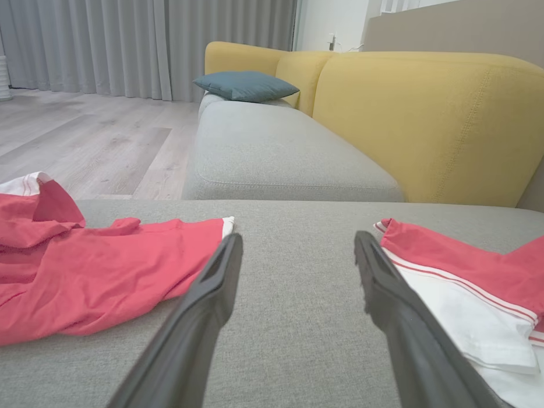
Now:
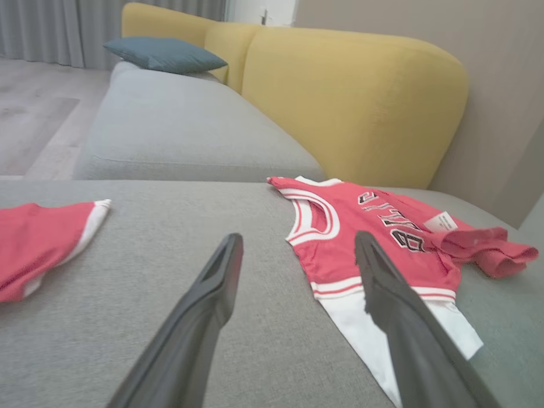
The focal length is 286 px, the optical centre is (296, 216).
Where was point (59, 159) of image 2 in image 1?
[158, 180]
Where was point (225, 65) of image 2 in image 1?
[297, 91]
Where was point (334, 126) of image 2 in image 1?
[413, 145]
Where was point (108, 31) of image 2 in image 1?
[192, 68]
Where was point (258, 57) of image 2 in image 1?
[330, 82]
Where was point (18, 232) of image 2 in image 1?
[178, 242]
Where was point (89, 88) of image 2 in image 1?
[178, 118]
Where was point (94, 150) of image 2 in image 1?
[202, 173]
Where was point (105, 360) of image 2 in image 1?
[256, 348]
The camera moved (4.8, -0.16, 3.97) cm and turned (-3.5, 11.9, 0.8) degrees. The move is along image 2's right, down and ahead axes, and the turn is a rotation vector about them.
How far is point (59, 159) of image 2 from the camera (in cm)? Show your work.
In image 1: (158, 180)
Lens distortion: too large to triangulate
Depth by eye ≈ 112.9 cm
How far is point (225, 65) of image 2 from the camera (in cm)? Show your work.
In image 1: (297, 91)
Lens distortion: small
Corrected for the turn = (297, 91) rotated by (3.5, -11.9, -0.8) degrees = (234, 67)
Shift in x = 234 − 225 = 9 px, too small to triangulate
Depth by eye ≈ 165.3 cm
